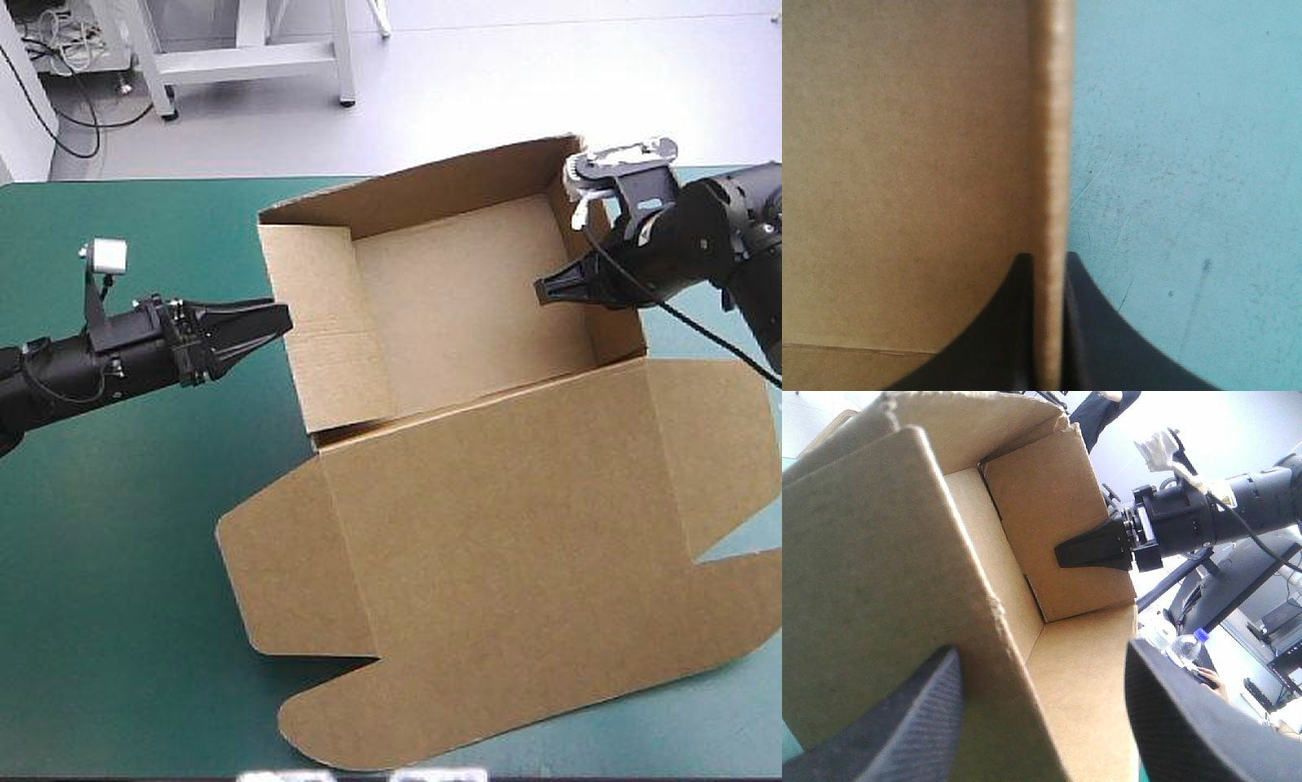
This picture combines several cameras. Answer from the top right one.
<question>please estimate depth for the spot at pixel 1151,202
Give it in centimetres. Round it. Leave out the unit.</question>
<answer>33</answer>
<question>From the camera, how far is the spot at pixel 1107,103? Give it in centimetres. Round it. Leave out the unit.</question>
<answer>35</answer>
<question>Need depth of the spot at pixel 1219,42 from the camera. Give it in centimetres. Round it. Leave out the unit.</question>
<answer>36</answer>
